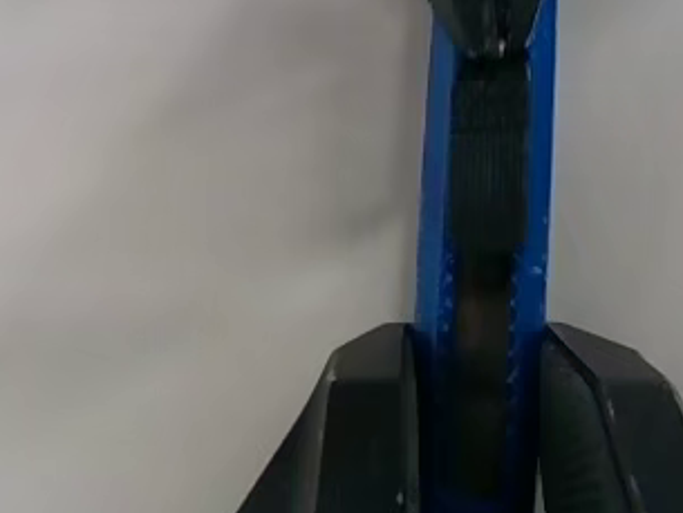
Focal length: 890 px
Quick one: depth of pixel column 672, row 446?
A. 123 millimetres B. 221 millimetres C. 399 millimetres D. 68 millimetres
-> D.
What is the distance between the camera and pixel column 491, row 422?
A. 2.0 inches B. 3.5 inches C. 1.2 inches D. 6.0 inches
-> B.
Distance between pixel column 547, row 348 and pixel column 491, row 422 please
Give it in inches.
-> 0.4 inches
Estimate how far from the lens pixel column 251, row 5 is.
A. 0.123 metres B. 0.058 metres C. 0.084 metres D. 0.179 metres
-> A.
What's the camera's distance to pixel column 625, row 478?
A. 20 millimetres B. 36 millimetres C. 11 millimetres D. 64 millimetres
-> D.
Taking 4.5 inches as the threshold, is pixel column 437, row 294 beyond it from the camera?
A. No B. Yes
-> A.
